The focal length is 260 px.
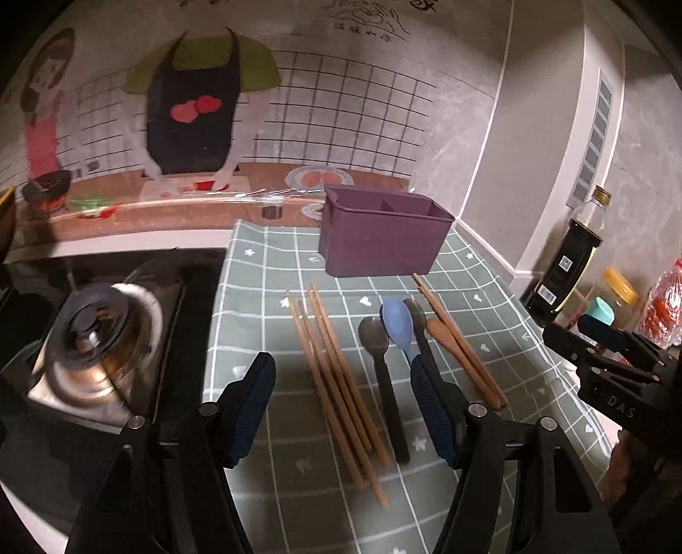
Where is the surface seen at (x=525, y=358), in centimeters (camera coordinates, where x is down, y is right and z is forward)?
(10.1, 26.2, 30.0)

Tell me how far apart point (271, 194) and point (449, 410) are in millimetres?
426

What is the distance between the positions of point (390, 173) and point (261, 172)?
22.8cm

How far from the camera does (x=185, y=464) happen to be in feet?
0.155

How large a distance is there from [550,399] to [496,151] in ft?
1.459

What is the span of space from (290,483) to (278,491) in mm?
12

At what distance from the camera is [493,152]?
408mm

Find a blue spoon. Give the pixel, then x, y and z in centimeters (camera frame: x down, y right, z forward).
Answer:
[399,326], at (4.5, 6.5, 29.5)

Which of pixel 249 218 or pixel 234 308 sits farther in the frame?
pixel 249 218

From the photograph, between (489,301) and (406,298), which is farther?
(489,301)

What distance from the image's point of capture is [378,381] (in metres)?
0.247

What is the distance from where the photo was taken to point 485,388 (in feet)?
0.813

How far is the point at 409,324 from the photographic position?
0.978ft

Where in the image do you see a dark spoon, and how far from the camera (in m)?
(380, 362), 0.266 m

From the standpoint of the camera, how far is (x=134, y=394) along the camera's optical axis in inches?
6.42

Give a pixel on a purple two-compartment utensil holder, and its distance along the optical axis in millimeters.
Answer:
[384,230], 338 millimeters

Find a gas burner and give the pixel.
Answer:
(98, 337)

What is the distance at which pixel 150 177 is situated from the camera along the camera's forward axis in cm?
33.2

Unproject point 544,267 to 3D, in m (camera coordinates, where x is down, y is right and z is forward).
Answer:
(-0.040, 0.398, 0.403)

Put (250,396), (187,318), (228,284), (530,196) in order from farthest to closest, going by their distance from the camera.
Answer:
(530,196) > (228,284) > (187,318) > (250,396)

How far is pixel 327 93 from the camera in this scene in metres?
0.327
